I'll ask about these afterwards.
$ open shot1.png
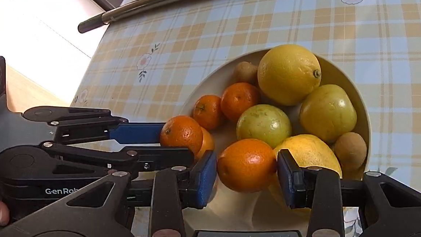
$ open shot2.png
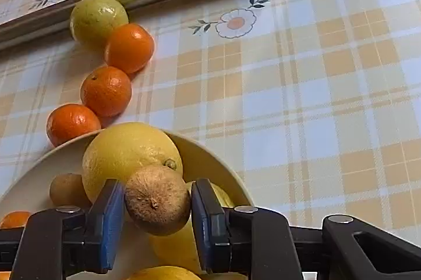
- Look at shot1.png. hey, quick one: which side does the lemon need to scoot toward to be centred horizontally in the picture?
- Left.
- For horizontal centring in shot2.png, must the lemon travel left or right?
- Right.
